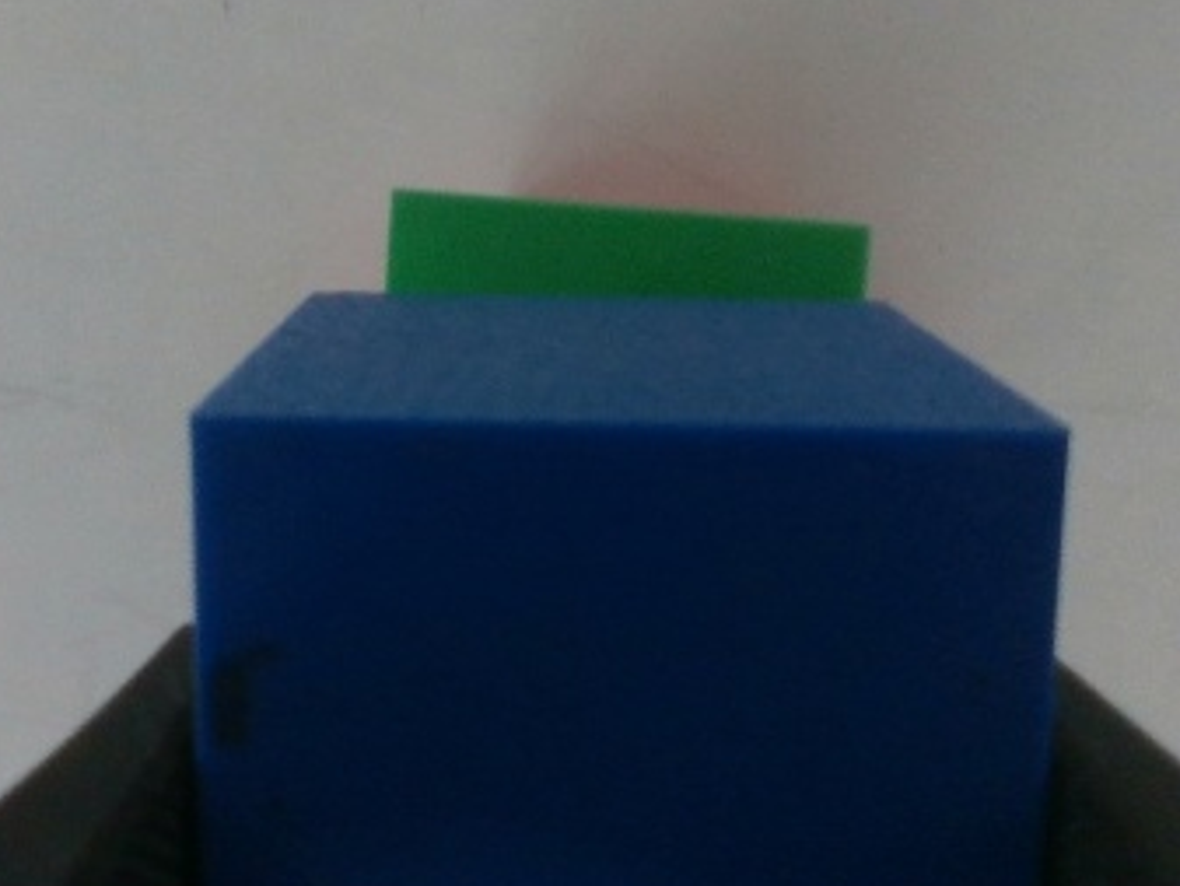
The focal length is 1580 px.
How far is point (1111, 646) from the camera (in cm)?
26.1
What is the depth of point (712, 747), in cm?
10.0
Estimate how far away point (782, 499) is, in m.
0.099
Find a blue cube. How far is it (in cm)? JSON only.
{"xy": [632, 544], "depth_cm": 9.8}
